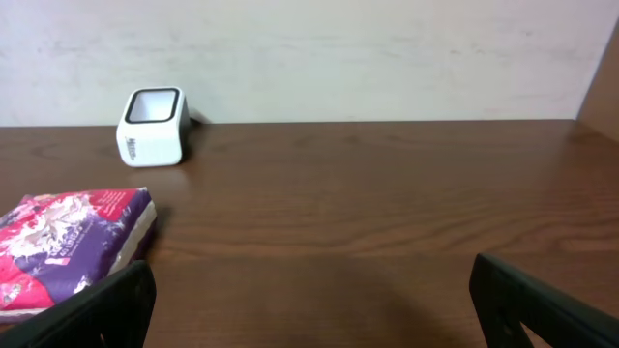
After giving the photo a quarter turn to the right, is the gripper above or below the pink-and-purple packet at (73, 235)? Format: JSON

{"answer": "below"}

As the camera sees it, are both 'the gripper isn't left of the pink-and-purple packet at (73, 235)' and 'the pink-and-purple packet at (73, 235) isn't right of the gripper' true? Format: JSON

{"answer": "yes"}

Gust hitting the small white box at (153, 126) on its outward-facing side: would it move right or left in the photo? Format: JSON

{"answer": "right"}

